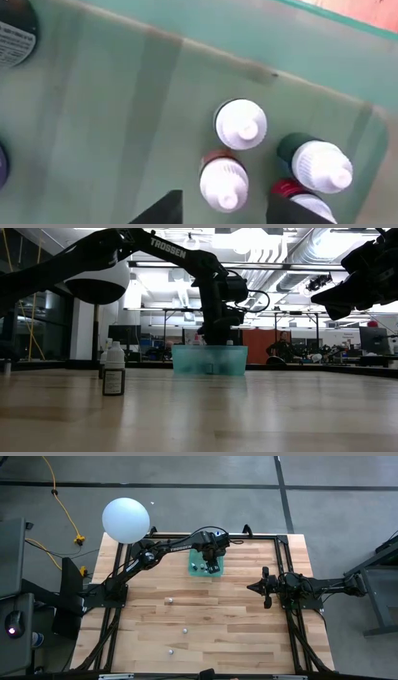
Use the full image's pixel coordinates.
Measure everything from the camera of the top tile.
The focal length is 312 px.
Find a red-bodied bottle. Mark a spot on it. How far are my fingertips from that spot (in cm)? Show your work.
Where the fingertips would meet: at (231, 208), depth ≈ 11.0 cm
Red-bodied bottle: at (223, 182), depth ≈ 10.2 cm
Ahead = object depth − fingertip depth = 10.2 − 11.0 = -0.8 cm
Right of the fingertips ≈ -0.3 cm
Down from the fingertips ≈ -1.0 cm
Distance = √(ahead² + right² + down²) = √((-0.8)² + (-0.3)² + (-1.0)²) = 1.3 cm
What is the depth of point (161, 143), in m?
0.14
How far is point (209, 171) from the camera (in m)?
0.11
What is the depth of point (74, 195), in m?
0.15
